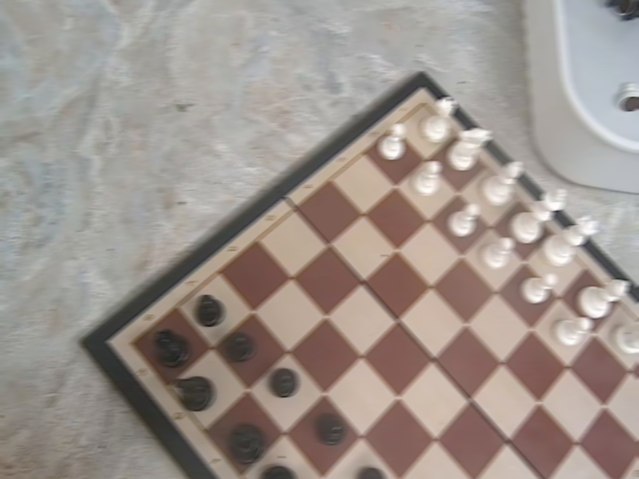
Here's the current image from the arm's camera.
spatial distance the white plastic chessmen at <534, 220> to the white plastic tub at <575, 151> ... 5.7 centimetres
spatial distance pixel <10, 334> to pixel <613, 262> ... 38.9 centimetres
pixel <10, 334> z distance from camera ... 30.7 centimetres
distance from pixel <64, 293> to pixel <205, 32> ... 20.7 centimetres
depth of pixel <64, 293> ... 32.0 centimetres
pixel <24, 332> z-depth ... 30.8 centimetres
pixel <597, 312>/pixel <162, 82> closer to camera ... pixel <597, 312>
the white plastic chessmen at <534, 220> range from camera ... 34.2 centimetres
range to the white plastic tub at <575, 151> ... 35.7 centimetres
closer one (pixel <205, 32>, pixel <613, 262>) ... pixel <613, 262>
